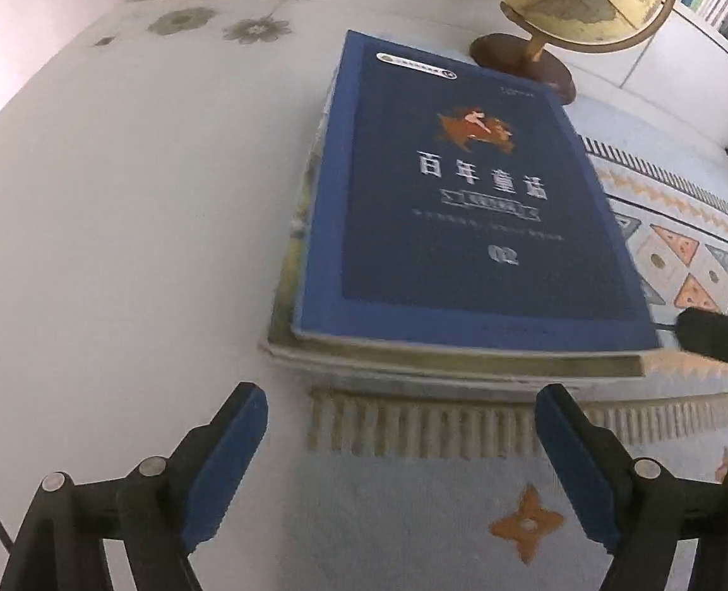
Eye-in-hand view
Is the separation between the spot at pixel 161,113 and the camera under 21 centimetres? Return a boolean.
false
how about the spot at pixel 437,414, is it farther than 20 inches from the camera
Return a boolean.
false
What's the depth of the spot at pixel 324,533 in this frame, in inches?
It's about 6.0 inches away.
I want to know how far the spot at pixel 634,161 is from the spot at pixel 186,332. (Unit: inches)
roughly 17.7 inches
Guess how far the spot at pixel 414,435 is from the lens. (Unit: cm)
Close to 17.8 centimetres.
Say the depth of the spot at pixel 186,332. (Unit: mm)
Around 189 millimetres.
